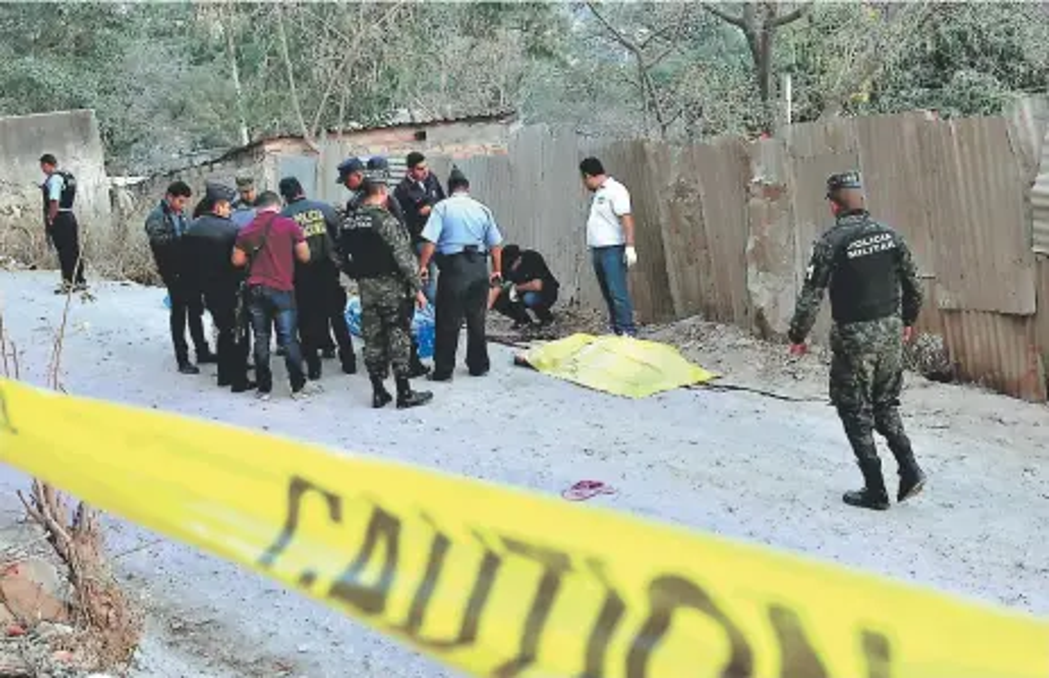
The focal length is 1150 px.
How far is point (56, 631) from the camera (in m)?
4.164
